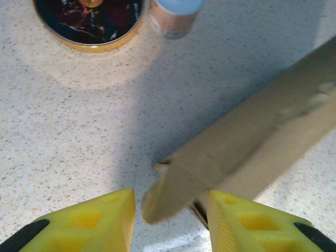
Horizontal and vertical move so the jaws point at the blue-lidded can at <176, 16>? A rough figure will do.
right: 0.01 m; up: 0.08 m

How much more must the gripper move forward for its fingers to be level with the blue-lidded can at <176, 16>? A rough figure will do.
0.24 m

